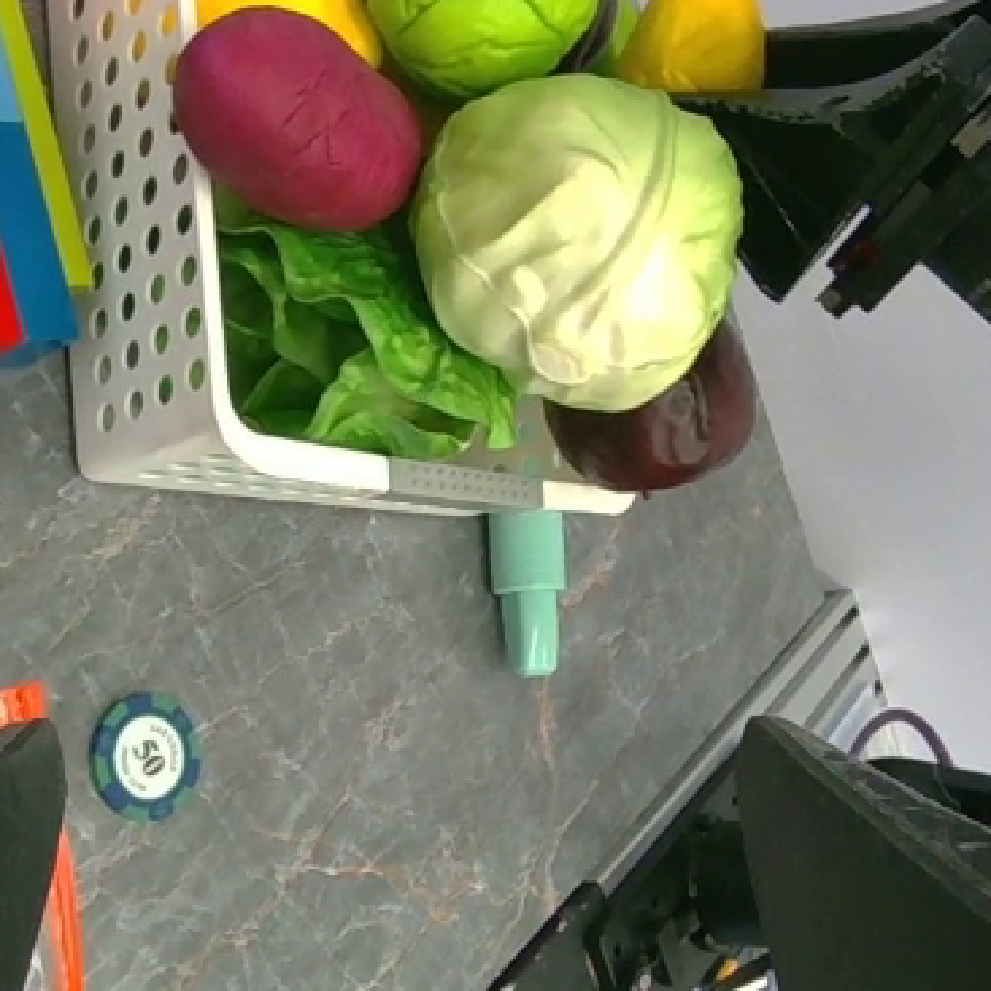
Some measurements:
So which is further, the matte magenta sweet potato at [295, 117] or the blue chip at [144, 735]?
That would be the blue chip.
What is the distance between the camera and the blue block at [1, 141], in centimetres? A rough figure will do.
33cm or so.
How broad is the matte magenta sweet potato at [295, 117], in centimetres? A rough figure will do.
Best guess: 5cm.
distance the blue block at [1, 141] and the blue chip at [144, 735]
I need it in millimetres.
I get 180mm.
